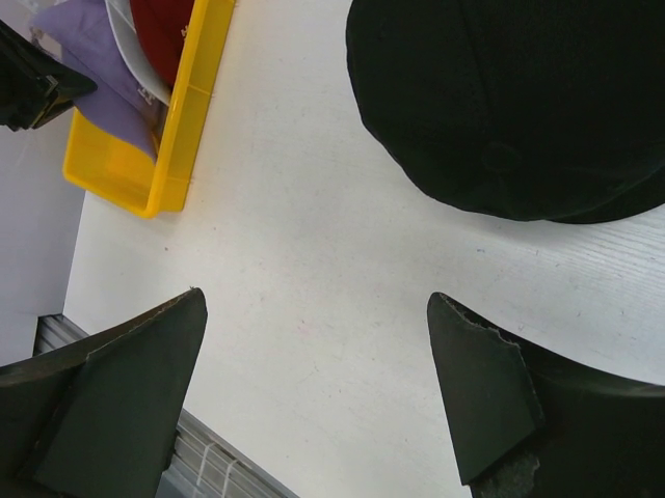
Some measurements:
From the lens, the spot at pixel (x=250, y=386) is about 52.5 cm away.
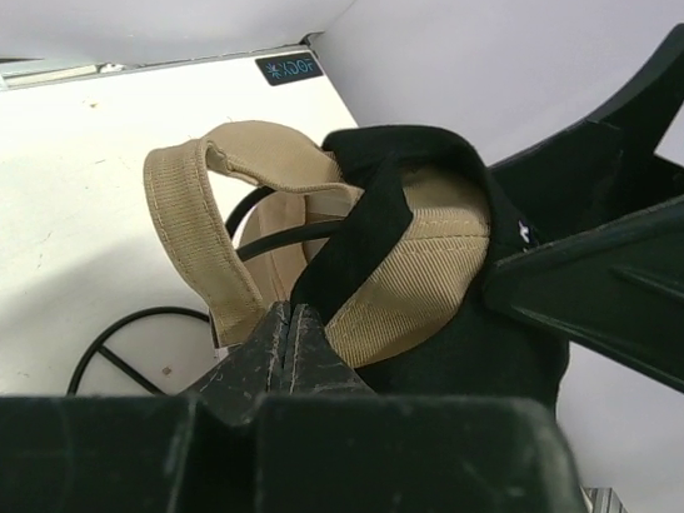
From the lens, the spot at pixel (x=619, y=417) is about 65.6 cm away.
